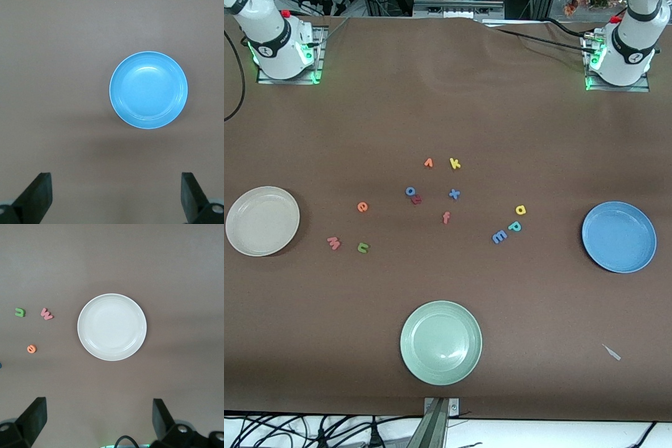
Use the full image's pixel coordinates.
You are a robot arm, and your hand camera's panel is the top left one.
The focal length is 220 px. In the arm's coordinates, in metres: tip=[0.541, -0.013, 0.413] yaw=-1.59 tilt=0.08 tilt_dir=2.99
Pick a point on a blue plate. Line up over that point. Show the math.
Blue plate: pixel (149, 89)
Where the gripper would land: (128, 92)
Gap right in the picture ≈ 0.054 m
Gap up in the picture ≈ 0.006 m
Picture right, in the arm's axes = (cos(yaw), sin(yaw)) = (cos(-1.59), sin(-1.59)) = (-0.019, -1.000)
Picture up, in the arm's axes = (-sin(yaw), cos(yaw)) = (1.000, -0.019)
Move = gap right × picture right + gap up × picture up = 0.054 × (-0.019, -1.000) + 0.006 × (1.000, -0.019) = (0.005, -0.054) m
Goal = tip + move = (0.541, -0.013) + (0.005, -0.054) = (0.546, -0.067) m
Length of the move = √(0.005² + (-0.054)²) = 0.054 m
Already lined up (within 0.02 m)? 0.054 ≥ 0.02, so no
